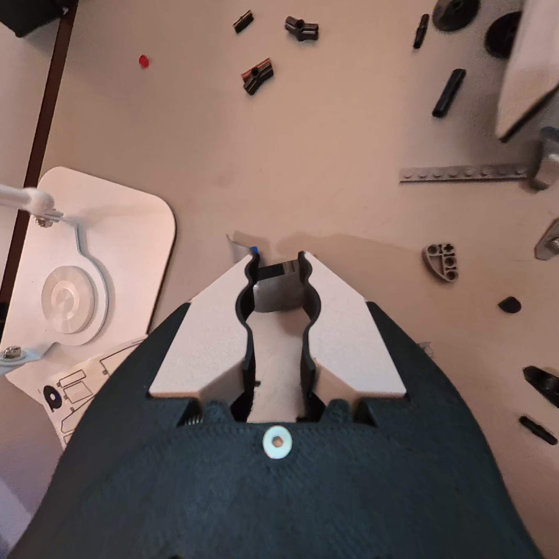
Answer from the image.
### Who's farther from the camera here, point (x=331, y=170) or point (x=6, y=525)?
Point (x=6, y=525).

### Who's farther from the camera here, point (x=319, y=89) or point (x=555, y=221)?
Point (x=319, y=89).

### Who's farther from the camera here, point (x=149, y=54) or point (x=10, y=333)?
Point (x=10, y=333).

### What distance is point (x=44, y=162) from the camera at? (Unit: cm)
23.6cm.

### How far is point (x=44, y=162) from point (x=6, y=525)? (Unit: cm)
38.6cm.

### Say how far point (x=555, y=221) is from point (x=149, y=54). (Unit: cm)
31.8cm.

